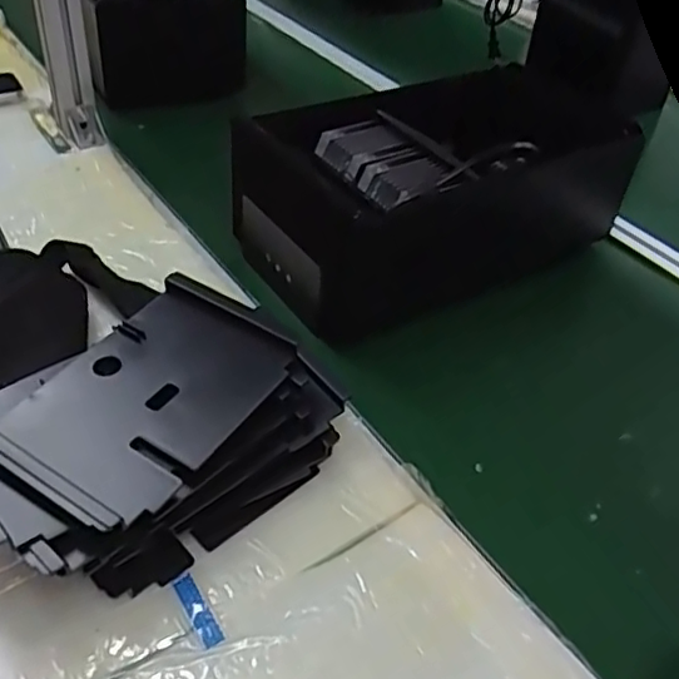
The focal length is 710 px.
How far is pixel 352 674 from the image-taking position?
1.310 feet

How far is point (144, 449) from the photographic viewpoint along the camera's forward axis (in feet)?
1.413

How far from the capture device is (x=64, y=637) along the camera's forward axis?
16.02 inches

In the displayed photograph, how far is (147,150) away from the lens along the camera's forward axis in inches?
39.60

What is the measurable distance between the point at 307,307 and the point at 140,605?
0.275 metres

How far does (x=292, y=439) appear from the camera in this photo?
48.3 centimetres

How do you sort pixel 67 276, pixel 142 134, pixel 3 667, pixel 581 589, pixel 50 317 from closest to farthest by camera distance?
pixel 3 667
pixel 50 317
pixel 67 276
pixel 581 589
pixel 142 134

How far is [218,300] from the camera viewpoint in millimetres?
524

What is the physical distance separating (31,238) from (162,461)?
35.3 cm

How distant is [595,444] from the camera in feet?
2.408

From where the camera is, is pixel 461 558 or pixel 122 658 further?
pixel 461 558

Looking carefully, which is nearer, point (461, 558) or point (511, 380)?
point (461, 558)

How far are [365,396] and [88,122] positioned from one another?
1.570ft

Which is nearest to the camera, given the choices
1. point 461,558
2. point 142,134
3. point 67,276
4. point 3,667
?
point 3,667

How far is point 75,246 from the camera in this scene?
2.069ft

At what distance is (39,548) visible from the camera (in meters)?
0.385

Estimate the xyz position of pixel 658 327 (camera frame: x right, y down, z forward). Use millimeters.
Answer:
(321, -12, 719)

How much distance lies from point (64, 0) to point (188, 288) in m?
0.460

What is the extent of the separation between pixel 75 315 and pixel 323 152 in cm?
27.2

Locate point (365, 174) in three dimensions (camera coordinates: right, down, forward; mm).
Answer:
(23, -146, 634)

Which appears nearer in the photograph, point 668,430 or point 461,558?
point 461,558

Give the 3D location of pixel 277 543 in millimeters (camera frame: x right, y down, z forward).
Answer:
(-40, 131, 458)

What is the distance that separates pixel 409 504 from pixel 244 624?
5.35 inches
